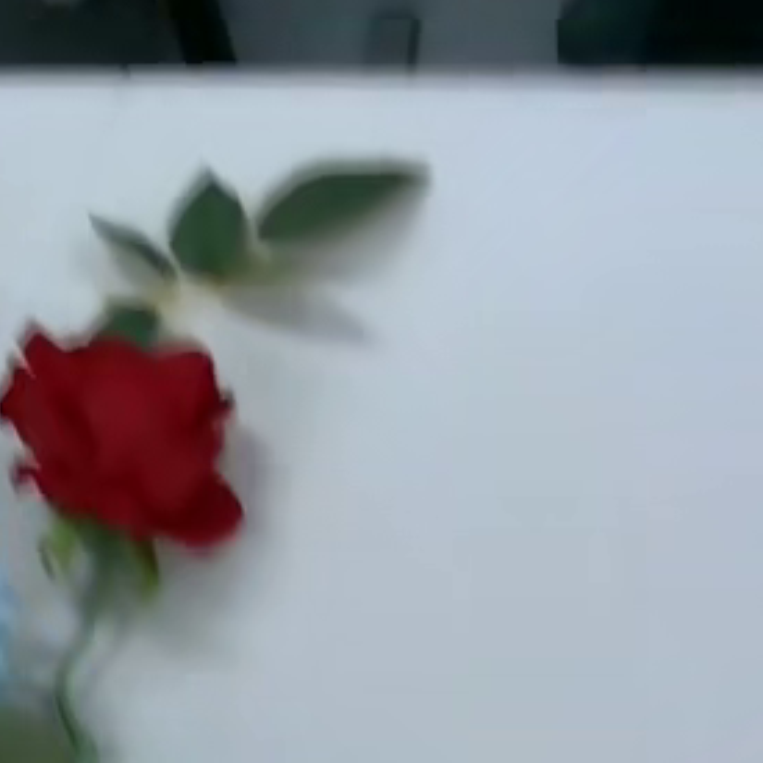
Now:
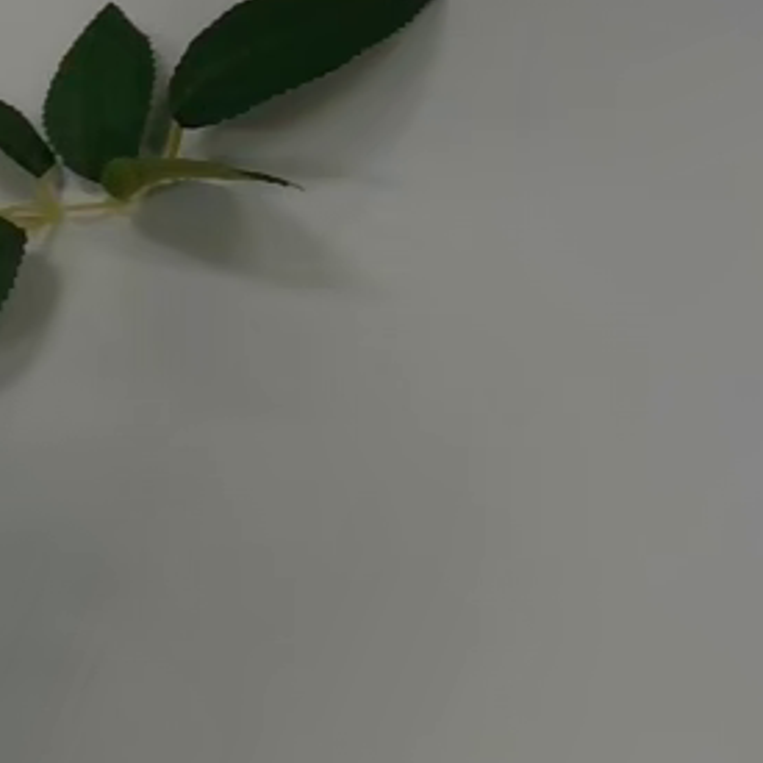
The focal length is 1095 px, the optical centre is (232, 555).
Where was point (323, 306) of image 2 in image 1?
[357, 353]
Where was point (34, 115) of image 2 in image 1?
[157, 238]
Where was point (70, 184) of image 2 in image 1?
[182, 280]
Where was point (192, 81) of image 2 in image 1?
[271, 217]
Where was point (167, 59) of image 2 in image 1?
[249, 204]
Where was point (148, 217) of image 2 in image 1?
[238, 301]
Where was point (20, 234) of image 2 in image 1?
[153, 310]
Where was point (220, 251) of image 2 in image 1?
[288, 320]
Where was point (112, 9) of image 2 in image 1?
[211, 173]
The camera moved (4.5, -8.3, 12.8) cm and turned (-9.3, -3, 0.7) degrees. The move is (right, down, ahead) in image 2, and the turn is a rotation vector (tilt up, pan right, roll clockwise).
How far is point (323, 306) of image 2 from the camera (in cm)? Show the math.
In image 1: (357, 353)
Lens distortion: small
Without the rotation = (357, 353) rotated by (9.3, 3, -0.7) degrees = (419, 157)
Parallax in y = 157 - 306 = -149 px
Pixels from centre = 157 - 555 = -398 px
Depth = (focal length * move down - pixels from centre * move ahead) / parallax = (1095 * (-8.3) - (-398) * 12.8) / (-149) = (-9088.5 - (-5094.4)) / (-149) = -3994.1 / (-149) = 26.8 cm
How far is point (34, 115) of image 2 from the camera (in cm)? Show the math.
In image 1: (157, 238)
Lens distortion: small
Without the rotation = (157, 238) rotated by (9.3, 3, -0.7) degrees = (206, 36)
Parallax in x = 206 - 34 = 172 px
Pixels from centre = 206 - 232 = -26 px
Depth = (focal length * move right - pixels from centre * move ahead) / parallax = (1095 * 4.5 - (-26) * 12.8) / 172 = (4927.5 - (-332.8)) / 172 = 5260.3 / 172 = 30.6 cm
